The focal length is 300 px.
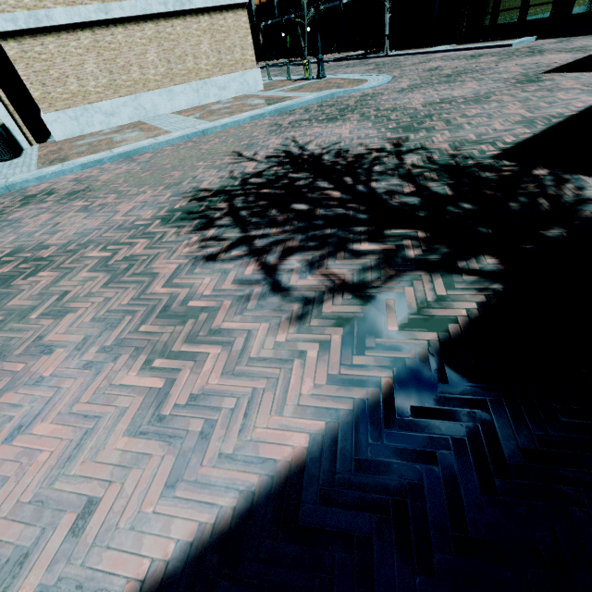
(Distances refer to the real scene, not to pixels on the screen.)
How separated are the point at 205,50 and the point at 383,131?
36.4ft

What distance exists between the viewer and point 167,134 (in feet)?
29.4

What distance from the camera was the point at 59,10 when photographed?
9898 mm

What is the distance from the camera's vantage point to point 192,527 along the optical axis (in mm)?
1483

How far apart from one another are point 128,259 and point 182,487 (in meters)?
2.95

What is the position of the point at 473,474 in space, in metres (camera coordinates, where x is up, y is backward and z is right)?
(-0.90, -1.49, 0.89)

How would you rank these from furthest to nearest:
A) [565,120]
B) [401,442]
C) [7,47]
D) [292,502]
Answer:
[7,47]
[565,120]
[401,442]
[292,502]

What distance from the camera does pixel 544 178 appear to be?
3.77 metres

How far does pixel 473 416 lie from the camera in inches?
66.9

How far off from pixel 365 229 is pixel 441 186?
148cm

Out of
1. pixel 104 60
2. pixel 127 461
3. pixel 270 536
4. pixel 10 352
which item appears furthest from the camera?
pixel 104 60

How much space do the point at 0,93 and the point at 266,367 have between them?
48.9ft

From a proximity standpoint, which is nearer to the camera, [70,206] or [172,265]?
[172,265]

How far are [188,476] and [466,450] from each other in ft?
5.02

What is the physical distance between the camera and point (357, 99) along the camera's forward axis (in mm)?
9727

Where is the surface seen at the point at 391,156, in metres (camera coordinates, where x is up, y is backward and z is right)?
(2.42, -5.15, 1.67)

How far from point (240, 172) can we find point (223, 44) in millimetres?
11560

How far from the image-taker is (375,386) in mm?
1929

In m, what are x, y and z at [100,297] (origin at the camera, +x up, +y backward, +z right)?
(-0.01, -3.14, -2.08)

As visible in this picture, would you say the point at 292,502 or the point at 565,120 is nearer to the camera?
the point at 292,502

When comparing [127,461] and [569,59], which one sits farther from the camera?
[569,59]

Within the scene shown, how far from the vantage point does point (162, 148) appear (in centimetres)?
827

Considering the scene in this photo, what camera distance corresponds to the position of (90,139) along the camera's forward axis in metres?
10.6
